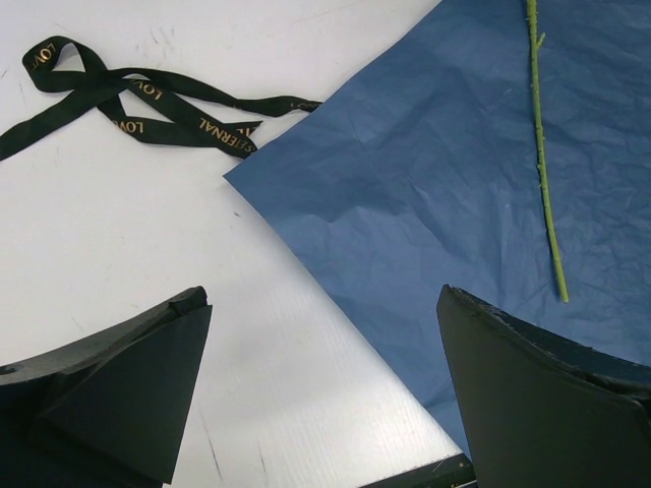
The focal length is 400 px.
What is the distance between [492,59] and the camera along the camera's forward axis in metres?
0.392

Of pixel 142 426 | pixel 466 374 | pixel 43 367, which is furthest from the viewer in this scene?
pixel 466 374

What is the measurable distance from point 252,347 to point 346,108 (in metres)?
0.244

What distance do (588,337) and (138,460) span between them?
39.1 centimetres

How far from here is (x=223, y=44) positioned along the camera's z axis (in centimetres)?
40.3

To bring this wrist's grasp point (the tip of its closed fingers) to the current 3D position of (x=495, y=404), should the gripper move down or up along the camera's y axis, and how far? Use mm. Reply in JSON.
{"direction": "down", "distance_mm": 22}

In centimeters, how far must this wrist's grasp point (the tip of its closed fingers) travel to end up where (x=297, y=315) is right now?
22.8

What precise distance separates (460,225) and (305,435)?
239 millimetres

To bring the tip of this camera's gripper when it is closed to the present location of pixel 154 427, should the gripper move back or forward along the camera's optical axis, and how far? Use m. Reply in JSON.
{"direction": "back", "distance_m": 0.048}

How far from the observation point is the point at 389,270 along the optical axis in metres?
0.362

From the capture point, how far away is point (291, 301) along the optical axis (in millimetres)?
373

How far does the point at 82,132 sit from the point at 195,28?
0.155 metres

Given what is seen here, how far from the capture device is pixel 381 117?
0.384 m

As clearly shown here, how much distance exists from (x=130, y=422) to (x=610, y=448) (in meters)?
0.094

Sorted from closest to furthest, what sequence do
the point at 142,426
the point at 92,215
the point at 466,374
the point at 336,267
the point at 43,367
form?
the point at 43,367
the point at 142,426
the point at 466,374
the point at 336,267
the point at 92,215

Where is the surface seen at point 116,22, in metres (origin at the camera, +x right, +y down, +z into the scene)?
(-0.218, -0.235, 0.407)

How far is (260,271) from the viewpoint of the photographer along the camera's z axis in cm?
37.7

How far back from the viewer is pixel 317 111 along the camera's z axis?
0.385 m

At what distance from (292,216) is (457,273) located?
160 millimetres

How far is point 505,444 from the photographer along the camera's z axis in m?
0.096

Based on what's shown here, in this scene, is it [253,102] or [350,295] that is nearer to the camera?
[350,295]

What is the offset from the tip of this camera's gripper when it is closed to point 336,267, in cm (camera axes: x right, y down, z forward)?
(0.9, -0.2, 20.5)

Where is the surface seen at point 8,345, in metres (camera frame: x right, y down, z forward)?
(-0.303, 0.090, 0.374)

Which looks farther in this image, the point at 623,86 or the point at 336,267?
the point at 623,86

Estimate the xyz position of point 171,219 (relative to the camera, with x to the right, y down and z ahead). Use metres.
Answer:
(-0.151, -0.030, 0.384)

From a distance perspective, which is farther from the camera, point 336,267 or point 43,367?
point 336,267

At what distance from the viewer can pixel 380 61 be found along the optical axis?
0.393 meters
